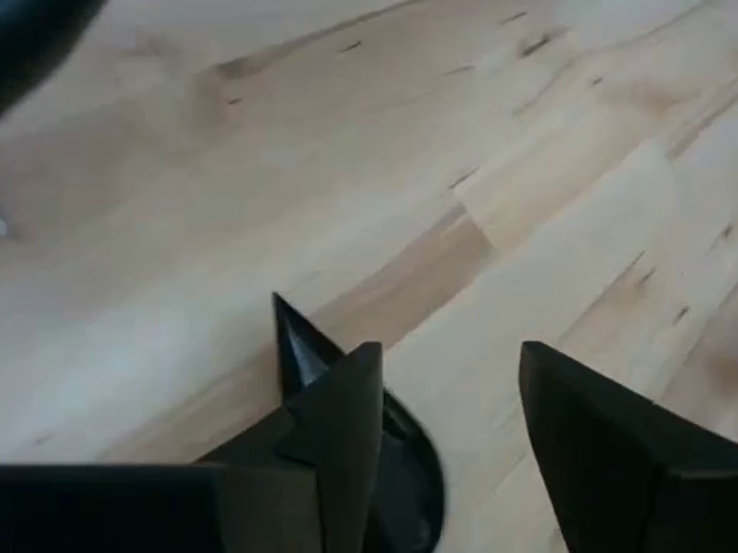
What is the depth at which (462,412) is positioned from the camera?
19.9 centimetres

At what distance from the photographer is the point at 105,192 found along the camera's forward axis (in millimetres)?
187

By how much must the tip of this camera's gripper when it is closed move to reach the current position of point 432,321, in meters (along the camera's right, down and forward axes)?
(0.008, -0.001, 0.099)

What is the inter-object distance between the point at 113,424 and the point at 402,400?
0.099 meters

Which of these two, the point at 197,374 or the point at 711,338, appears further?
the point at 711,338

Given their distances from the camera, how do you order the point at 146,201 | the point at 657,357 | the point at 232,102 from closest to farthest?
the point at 146,201 < the point at 232,102 < the point at 657,357

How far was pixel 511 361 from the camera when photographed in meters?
0.212

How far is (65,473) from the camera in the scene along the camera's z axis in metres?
0.037

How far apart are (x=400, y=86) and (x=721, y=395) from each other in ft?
0.746

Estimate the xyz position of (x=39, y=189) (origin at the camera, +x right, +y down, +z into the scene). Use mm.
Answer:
(-113, -30, 181)

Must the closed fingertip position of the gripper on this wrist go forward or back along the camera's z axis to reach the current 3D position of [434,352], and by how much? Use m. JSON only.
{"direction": "forward", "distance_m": 0.095}

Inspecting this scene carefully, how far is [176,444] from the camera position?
0.168 meters

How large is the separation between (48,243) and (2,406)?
0.176 ft

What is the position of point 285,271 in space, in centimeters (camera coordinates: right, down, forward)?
(-3.2, -0.2, 19.7)

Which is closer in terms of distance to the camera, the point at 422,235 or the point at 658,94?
the point at 422,235

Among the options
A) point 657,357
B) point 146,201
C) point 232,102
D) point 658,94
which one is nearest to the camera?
point 146,201

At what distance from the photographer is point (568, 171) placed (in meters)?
0.260

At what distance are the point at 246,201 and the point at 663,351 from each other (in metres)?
0.211

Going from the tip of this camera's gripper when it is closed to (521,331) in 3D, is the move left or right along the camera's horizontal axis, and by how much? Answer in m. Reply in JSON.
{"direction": "right", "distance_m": 0.050}

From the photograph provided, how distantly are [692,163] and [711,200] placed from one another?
2.6 cm

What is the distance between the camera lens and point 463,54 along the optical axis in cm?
26.4

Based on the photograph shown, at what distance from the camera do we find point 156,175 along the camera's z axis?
19.4cm

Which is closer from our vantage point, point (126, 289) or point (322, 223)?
point (126, 289)

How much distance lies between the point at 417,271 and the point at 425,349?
0.034 meters

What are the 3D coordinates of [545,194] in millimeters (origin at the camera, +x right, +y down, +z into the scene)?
(91, -42, 249)

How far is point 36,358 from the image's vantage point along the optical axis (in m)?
0.165

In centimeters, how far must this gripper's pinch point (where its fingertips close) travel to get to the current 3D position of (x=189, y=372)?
10.6
